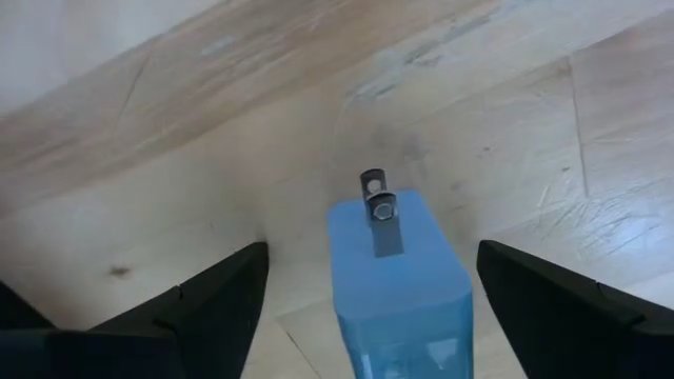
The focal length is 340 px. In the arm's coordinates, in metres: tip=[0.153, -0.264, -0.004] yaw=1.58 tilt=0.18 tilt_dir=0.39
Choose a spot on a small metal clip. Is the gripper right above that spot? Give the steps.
Small metal clip: at (381, 215)
Going straight down, the gripper lands at: (371, 252)
Gap right in the image ≈ 0.000 m
Gap up in the image ≈ 0.022 m
Image right, in the arm's axes = (cos(yaw), sin(yaw)) = (cos(1.58), sin(1.58)) = (-0.009, 1.000)
Image up, in the arm's axes = (-sin(yaw), cos(yaw)) = (-1.000, -0.009)
Move = gap right × image right + gap up × image up = 0.000 × (-0.009, 1.000) + 0.022 × (-1.000, -0.009) = (-0.022, 0.000) m
New position = tip + move = (0.153, -0.264) + (-0.022, 0.000) = (0.131, -0.264) m
Distance to move = √((-0.022)² + 0.000²) = 0.022 m
Lined up (within 0.02 m)? 0.022 ≥ 0.02, so no
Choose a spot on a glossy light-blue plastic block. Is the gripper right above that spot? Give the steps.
Glossy light-blue plastic block: at (400, 276)
Going straight down, the gripper lands at: (371, 252)
Gap right in the image ≈ 0.002 m
Gap up in the image ≈ 0.015 m (as if seen from straight overhead; perspective puts the point's pixel below the landing spot)
Image right, in the arm's axes = (cos(yaw), sin(yaw)) = (cos(1.58), sin(1.58)) = (-0.009, 1.000)
Image up, in the arm's axes = (-sin(yaw), cos(yaw)) = (-1.000, -0.009)
Move = gap right × image right + gap up × image up = 0.002 × (-0.009, 1.000) + 0.015 × (-1.000, -0.009) = (-0.015, 0.002) m
New position = tip + move = (0.153, -0.264) + (-0.015, 0.002) = (0.138, -0.262) m
Distance to move = √((-0.015)² + 0.002²) = 0.015 m
Lined up (within 0.02 m)? 0.015 < 0.02, so yes
